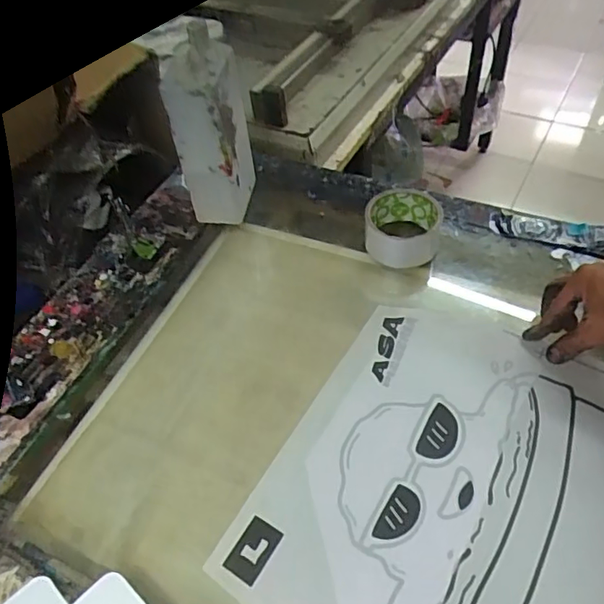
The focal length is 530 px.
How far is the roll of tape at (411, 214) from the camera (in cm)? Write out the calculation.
Opposite edges: (402, 187), (402, 269)
True size ≈ 9.6 cm
Size in pixels = 269 - 187 = 82 px
Distance from the camera = focal length * true size / size in pixels = 530 * 9.6 / 82 = 62.0 cm
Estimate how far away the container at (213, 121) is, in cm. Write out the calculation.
Opposite edges: (193, 18), (231, 224)
True size ≈ 24.7 cm
Size in pixels = sqrt((231 - 193)^2 + (224 - 18)^2) = 209 px
Distance from the camera = focal length * true size / size in pixels = 530 * 24.7 / 209 = 62.6 cm
